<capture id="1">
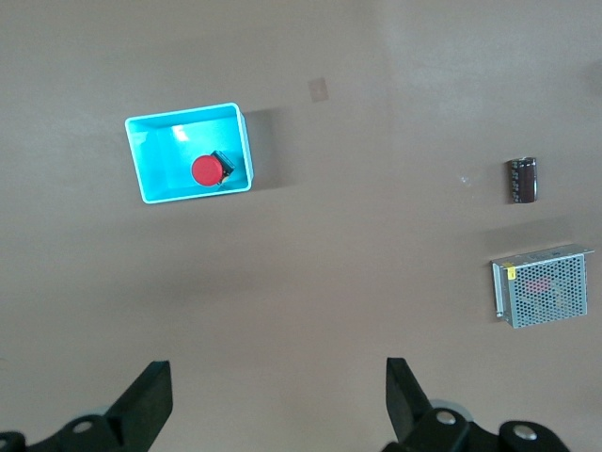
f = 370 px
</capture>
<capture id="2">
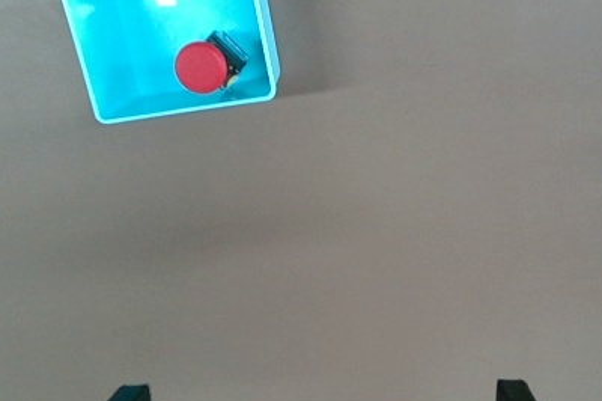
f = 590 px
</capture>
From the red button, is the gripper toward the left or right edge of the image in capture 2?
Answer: right
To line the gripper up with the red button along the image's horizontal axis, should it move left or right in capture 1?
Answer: left
